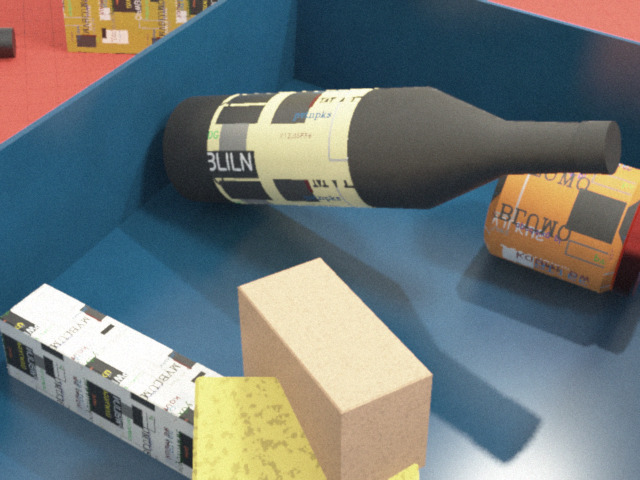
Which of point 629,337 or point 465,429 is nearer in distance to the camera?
point 465,429

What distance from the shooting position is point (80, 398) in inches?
21.75

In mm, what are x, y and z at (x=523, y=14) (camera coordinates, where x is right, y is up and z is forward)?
(152, 169, 743)

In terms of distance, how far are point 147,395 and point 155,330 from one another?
10.7 centimetres

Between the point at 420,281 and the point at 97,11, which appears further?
the point at 97,11

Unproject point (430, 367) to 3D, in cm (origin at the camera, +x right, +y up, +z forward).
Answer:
(6.8, -7.8, 61.1)

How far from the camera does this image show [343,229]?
71.3 cm

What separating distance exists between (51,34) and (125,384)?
502mm

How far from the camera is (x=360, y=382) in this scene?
43.1 cm

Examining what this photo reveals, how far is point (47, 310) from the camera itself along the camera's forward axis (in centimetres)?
56.2

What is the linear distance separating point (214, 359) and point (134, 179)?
162mm

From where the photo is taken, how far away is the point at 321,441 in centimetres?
44.8

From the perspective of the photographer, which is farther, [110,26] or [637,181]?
[110,26]

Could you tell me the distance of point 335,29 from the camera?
83.0 cm

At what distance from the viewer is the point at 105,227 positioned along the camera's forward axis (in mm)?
685

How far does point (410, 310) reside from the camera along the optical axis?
0.650 metres

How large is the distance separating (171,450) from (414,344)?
17.5 cm

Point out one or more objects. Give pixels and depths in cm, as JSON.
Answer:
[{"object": "bottle", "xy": [365, 148], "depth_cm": 59.8}]
